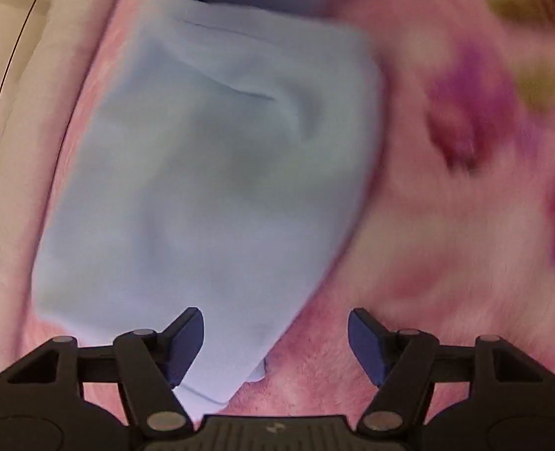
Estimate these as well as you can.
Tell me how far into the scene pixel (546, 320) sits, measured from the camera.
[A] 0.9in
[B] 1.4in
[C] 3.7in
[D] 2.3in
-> [C] 3.7in
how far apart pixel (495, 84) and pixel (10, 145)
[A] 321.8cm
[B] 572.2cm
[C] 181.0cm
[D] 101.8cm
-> [D] 101.8cm
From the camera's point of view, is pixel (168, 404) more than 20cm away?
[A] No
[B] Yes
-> [A] No
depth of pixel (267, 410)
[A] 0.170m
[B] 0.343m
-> [A] 0.170m
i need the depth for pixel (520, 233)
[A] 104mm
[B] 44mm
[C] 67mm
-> [A] 104mm
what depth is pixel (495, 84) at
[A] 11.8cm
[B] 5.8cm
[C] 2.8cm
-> [A] 11.8cm
